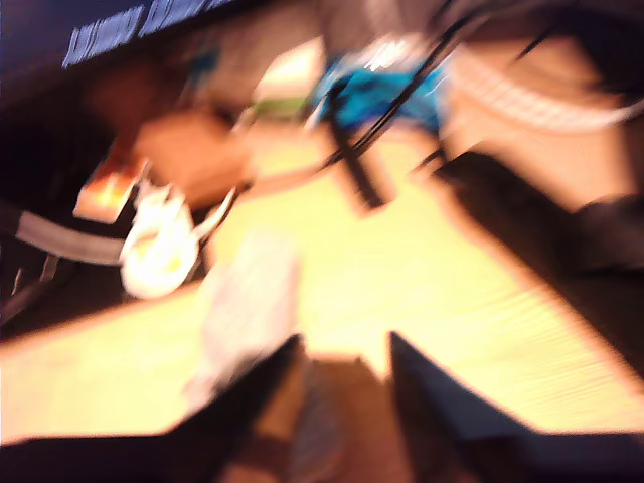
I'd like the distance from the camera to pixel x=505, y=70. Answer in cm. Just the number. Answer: 43.8
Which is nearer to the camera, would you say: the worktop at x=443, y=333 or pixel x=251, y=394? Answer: pixel x=251, y=394
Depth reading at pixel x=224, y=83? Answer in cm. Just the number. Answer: 35.5
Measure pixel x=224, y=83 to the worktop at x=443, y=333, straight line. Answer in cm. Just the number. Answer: 24.8
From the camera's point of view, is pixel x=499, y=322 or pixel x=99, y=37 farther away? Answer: pixel x=499, y=322
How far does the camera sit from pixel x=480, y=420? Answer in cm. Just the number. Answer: 8.3
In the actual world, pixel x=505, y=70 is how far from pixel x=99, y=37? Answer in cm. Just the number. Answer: 35.5
